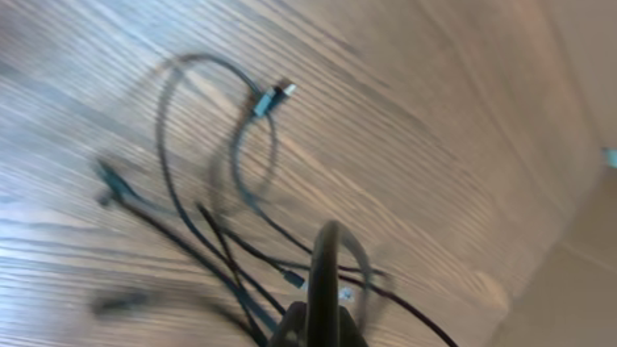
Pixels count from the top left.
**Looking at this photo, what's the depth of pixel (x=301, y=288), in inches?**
22.0in.

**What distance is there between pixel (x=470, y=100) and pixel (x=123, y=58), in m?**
0.454m.

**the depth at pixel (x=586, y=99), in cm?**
77.3cm.

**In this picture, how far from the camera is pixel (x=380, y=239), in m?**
0.609m.

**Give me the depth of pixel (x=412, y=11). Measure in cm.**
48.3cm.

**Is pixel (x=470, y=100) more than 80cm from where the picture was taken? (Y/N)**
N.

